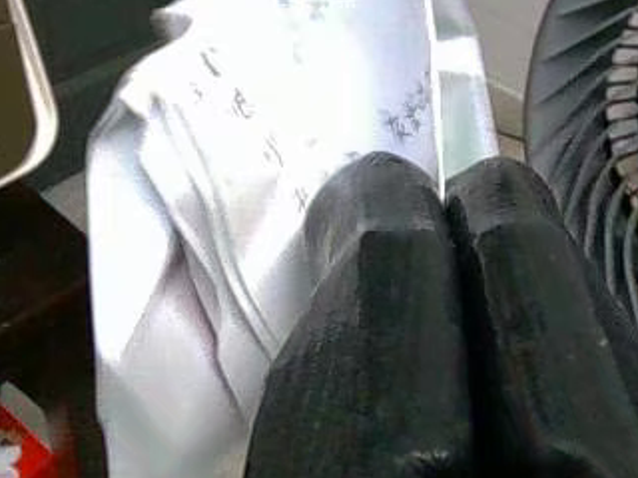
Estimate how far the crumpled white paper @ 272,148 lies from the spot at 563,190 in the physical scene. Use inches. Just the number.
11.2

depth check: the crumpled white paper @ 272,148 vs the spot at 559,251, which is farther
crumpled white paper @ 272,148

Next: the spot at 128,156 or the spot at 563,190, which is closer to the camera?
spot at 128,156

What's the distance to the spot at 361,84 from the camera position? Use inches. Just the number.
4.7

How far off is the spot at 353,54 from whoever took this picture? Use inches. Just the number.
4.7

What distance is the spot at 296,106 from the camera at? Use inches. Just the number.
4.7

